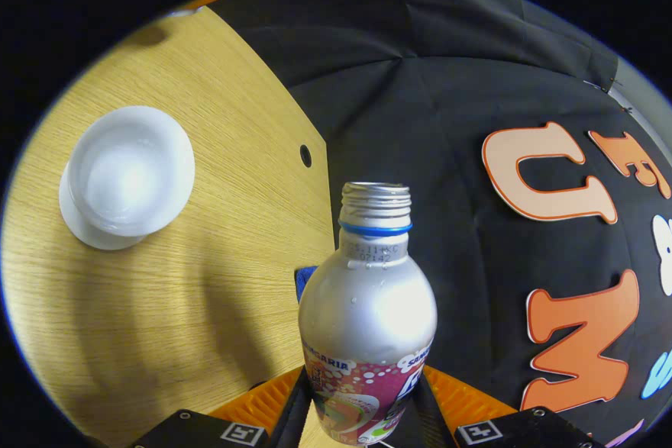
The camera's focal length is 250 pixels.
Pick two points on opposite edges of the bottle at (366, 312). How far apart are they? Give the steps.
Physical size ≈ 5.8 cm
Edges: (299, 323), (434, 301)
Size in the image = √((434 - 299)² + (323 - 301)²) = 137 px
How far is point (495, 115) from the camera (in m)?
0.438
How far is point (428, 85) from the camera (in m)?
0.497
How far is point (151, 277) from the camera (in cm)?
13.9
